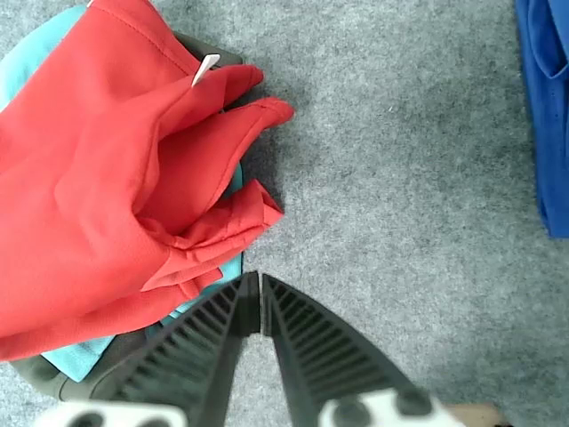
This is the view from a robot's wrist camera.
Query: Depth of pixel [124, 317] from the viewer?
Result: It's roughly 21.1 cm from the lens.
Query: Give the pixel coordinates of the teal shirt.
Result: [81, 360]
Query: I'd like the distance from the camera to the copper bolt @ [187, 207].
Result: I can't find the copper bolt in this picture.
Query: Is a crumpled red shirt in the frame?
Result: Yep.
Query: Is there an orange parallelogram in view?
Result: Nope.
Query: Please report the distance between the lens and pixel [260, 44].
Result: Maybe 26.9 cm.
